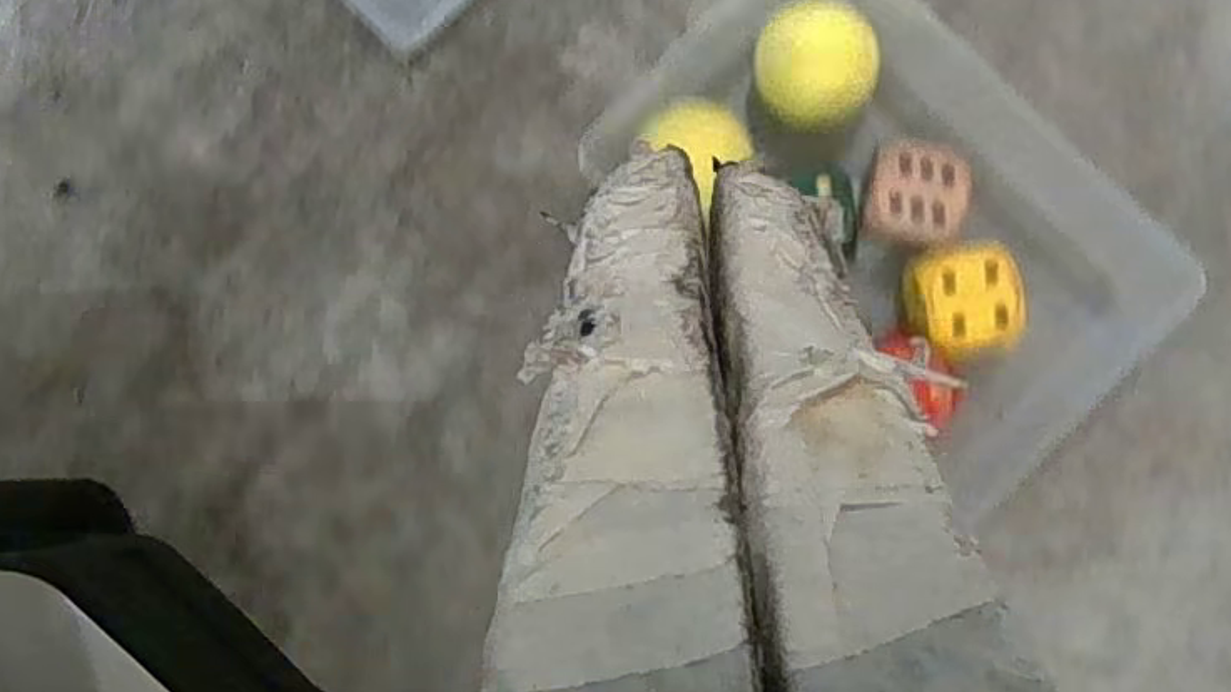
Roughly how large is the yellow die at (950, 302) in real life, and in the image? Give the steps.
Actual span ≈ 5.8 cm
Edge pixels: (904, 313), (1021, 287)
Span in pixels = √((1021 − 904)² + (313 − 287)²) = 120 px
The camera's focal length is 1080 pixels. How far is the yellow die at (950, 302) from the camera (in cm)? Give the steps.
Distance = focal length × actual span / span in pixels = 1080 × 5.8 / 120 = 52.2 cm
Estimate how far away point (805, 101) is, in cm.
54.5
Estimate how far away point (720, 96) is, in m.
0.60
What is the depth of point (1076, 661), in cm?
56.3
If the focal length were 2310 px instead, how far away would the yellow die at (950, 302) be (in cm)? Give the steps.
Distance = focal length × actual span / span in pixels = 2310 × 5.8 / 120 = 111.7 cm
